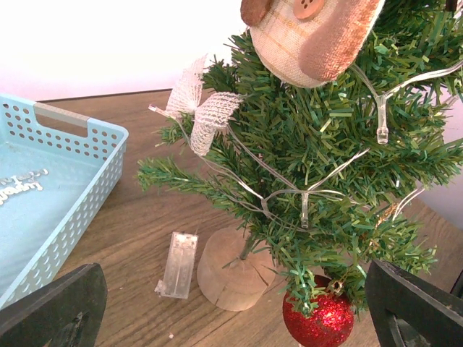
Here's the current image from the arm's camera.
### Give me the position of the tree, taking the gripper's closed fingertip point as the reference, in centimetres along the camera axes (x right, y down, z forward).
(4.2, -6.1, 7.5)

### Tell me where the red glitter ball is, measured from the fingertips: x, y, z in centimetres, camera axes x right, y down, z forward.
(5.9, 6.1, 8.3)

